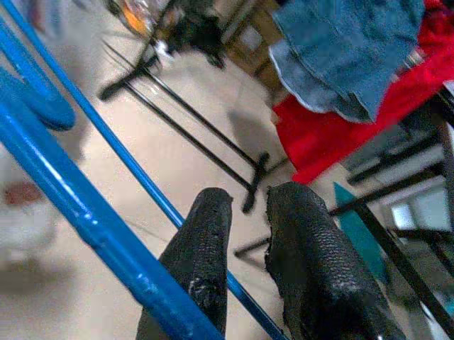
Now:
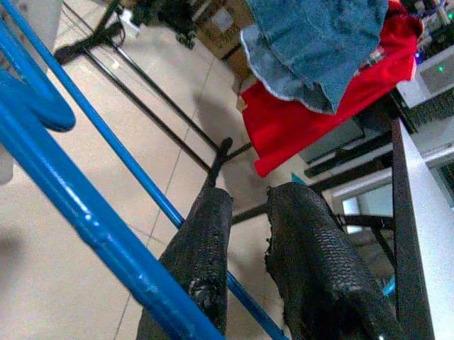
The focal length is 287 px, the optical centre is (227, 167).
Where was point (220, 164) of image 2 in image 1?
[258, 180]
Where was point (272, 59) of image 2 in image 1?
[303, 72]
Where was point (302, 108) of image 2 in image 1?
[338, 118]
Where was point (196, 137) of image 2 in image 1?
[233, 154]
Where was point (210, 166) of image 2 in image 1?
[249, 182]
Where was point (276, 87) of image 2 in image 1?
[309, 100]
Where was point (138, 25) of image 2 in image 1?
[172, 54]
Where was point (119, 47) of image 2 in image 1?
[156, 77]
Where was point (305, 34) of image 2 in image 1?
[335, 45]
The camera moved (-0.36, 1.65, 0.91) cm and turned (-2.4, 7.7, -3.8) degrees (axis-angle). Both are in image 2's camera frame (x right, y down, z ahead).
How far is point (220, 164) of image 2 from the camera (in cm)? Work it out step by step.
Match in image 1: (258, 180)
Lens distortion: small
Corrected for the turn = (258, 180) rotated by (2.4, -7.7, 3.8) degrees = (219, 169)
Disparity in y = 169 - 164 = 5 px, too small to triangulate
Estimated depth ≈ 113.9 cm
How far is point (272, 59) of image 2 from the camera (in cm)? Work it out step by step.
Match in image 1: (303, 72)
Lens distortion: small
Corrected for the turn = (303, 72) rotated by (2.4, -7.7, 3.8) degrees = (270, 65)
Disparity in y = 65 - 59 = 6 px, too small to triangulate
Estimated depth ≈ 82.1 cm
